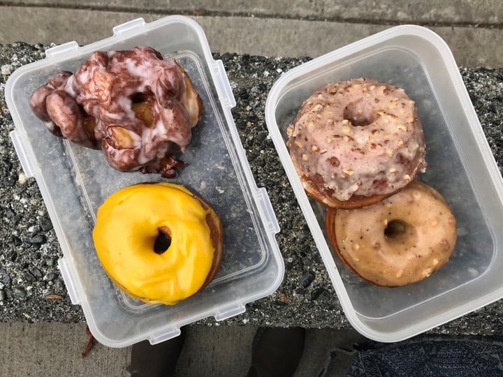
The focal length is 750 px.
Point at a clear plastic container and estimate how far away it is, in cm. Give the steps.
Pixel: (98, 181)
Edges: (89, 47), (201, 318)
Apparent span = √((201 − 89)² + (318 − 47)²) = 293 px
Real span ≈ 21.8 cm
Depth = focal length × real span / apparent span = 750 × 21.8 / 293 = 55.8 cm
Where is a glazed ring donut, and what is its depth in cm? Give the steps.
Pixel: (357, 142)
Edges: (294, 165), (420, 121)
Apparent span = √((420 − 294)² + (165 − 121)²) = 133 px
Real span ≈ 8.8 cm
Depth = focal length × real span / apparent span = 750 × 8.8 / 133 = 49.6 cm
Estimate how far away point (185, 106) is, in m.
0.521
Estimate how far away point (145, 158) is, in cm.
51.5
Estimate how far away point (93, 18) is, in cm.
63.8
